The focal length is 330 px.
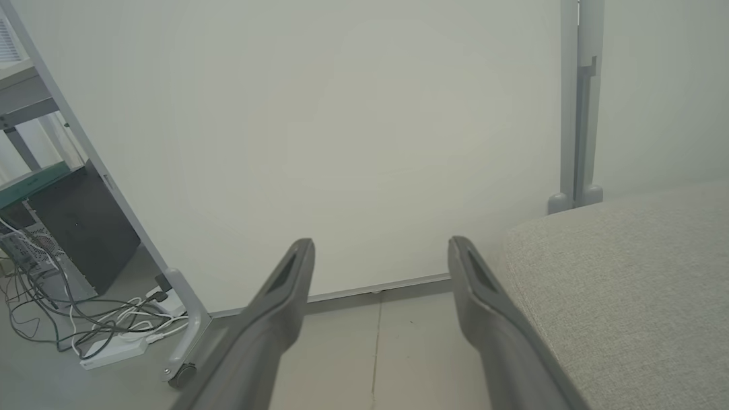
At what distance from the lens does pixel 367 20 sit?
59.2 centimetres

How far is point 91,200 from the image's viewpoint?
5.041 ft

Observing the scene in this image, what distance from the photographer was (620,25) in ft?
1.861

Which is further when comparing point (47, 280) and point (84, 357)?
point (47, 280)

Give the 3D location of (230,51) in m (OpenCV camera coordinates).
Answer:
(-0.247, -0.283, 0.626)

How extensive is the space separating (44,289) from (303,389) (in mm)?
1273

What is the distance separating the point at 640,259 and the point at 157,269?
1691 millimetres

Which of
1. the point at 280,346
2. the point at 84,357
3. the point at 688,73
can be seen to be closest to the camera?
the point at 280,346

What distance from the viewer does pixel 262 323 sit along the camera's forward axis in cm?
7.5

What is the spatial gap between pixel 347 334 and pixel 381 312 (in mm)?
107

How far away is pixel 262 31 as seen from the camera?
23.97 inches

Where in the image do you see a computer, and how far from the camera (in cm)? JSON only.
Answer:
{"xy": [74, 231], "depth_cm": 135.1}

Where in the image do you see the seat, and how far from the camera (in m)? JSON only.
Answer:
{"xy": [653, 299], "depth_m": 0.270}

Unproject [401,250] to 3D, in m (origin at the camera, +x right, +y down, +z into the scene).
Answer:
(0.091, 0.113, 0.801)

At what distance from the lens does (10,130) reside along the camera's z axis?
139.2 cm

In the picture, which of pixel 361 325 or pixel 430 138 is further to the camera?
pixel 361 325

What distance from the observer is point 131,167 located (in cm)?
74.0

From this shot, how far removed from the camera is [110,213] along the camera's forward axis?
1.635 m

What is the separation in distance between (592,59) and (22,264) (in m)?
1.926
